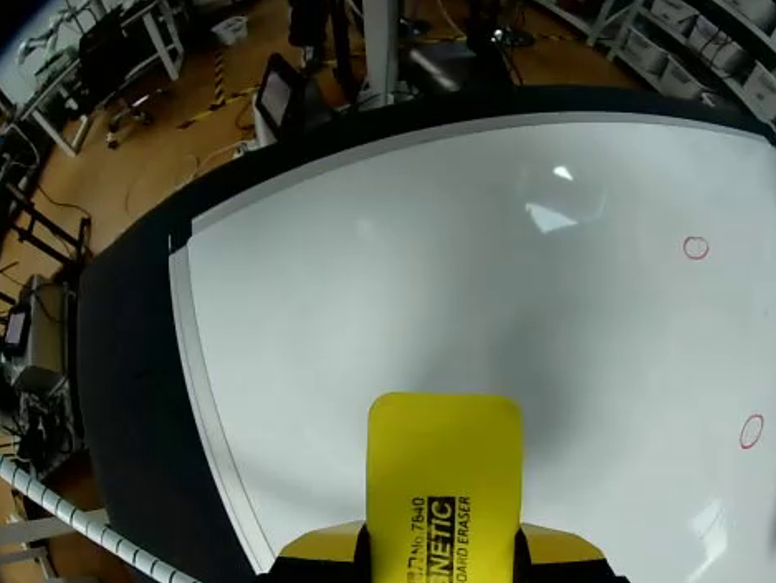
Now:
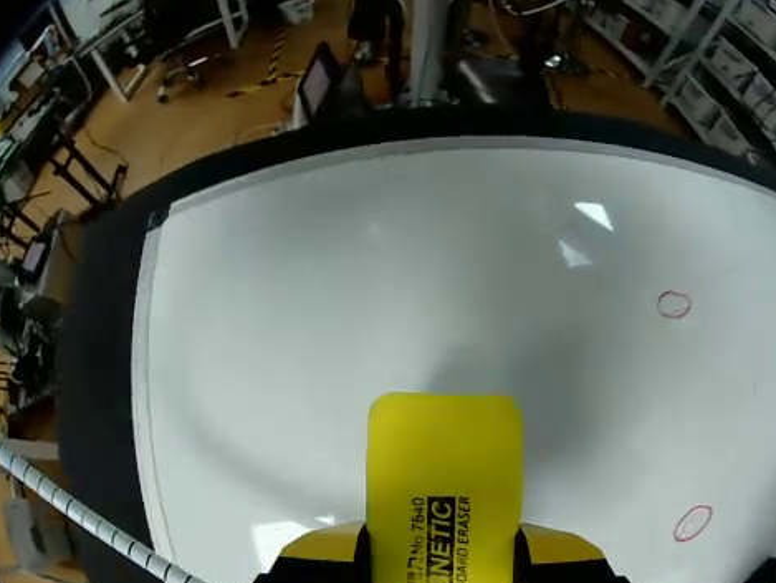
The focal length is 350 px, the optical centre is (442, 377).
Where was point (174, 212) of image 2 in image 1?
[196, 230]
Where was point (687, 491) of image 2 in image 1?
[739, 404]
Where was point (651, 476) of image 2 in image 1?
[711, 395]
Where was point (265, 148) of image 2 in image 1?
[285, 150]
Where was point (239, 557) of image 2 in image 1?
hidden
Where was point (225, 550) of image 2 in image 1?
hidden
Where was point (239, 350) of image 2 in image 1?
[324, 350]
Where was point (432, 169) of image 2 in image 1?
[468, 151]
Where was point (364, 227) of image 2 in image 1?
[424, 211]
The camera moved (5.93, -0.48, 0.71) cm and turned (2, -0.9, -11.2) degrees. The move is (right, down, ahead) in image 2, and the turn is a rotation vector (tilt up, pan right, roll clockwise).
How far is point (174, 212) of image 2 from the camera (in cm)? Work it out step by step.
Same point in image 1: (196, 230)
Lens distortion: too large to triangulate
Depth by eye ≈ 19.0 cm
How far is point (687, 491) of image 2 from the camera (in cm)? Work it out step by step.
Same point in image 1: (739, 404)
Lens distortion: too large to triangulate
Depth by eye ≈ 18.8 cm
